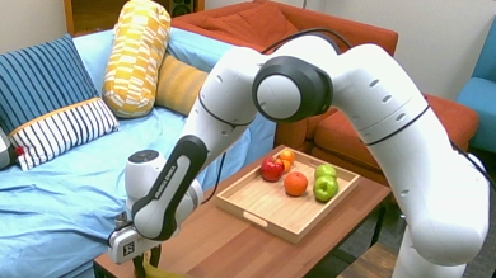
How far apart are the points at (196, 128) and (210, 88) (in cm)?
7.7
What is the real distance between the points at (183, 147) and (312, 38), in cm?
28.9
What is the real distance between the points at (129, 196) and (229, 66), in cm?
39.3
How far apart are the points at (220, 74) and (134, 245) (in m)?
0.478
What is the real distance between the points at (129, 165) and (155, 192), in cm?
12.9
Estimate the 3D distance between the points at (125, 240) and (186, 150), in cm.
32.0
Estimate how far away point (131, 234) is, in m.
1.152
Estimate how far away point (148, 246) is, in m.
1.209
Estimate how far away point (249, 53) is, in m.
0.860
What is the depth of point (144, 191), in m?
1.093
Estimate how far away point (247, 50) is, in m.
0.867
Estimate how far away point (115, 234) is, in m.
1.137
